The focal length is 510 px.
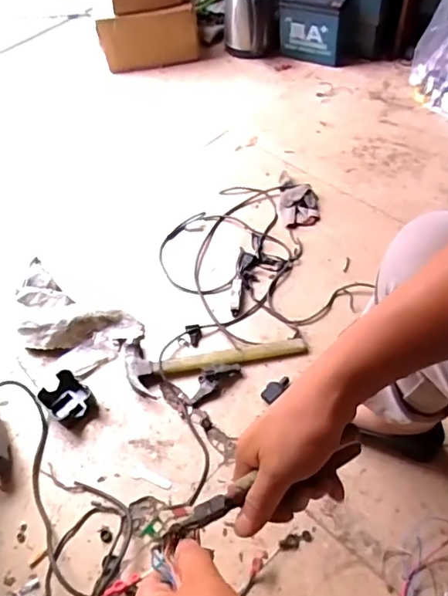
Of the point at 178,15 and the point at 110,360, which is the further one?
the point at 178,15

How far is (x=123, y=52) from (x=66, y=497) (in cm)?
125.7

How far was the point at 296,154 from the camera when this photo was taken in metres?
1.267

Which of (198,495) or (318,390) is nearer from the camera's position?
(318,390)

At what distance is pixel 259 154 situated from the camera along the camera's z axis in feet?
4.177

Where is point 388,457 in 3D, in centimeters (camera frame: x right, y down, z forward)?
(25.8, 24.9, 78.5)

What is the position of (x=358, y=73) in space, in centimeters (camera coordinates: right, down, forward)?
(40.1, -66.6, 148.3)

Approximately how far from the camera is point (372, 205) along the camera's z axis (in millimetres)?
1132

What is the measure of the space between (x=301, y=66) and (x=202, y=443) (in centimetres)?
119.5

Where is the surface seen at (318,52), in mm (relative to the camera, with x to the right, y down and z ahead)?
(282, -731, 1488)

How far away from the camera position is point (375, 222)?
1.093 meters

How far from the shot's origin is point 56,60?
65.49 inches

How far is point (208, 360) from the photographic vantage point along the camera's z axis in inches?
35.44

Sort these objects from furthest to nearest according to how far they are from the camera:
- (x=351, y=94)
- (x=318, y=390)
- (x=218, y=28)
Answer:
1. (x=218, y=28)
2. (x=351, y=94)
3. (x=318, y=390)

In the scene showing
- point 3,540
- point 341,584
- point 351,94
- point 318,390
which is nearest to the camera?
point 318,390

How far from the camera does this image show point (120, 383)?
91.3 cm

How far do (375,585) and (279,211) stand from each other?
2.416 feet

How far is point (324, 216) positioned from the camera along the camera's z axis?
1113mm

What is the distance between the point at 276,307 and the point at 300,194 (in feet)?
1.037

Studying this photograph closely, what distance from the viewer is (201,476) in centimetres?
80.2

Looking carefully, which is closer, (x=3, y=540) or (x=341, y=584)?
(x=341, y=584)

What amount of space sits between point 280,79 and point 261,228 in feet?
2.181

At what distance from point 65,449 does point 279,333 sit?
0.419 m
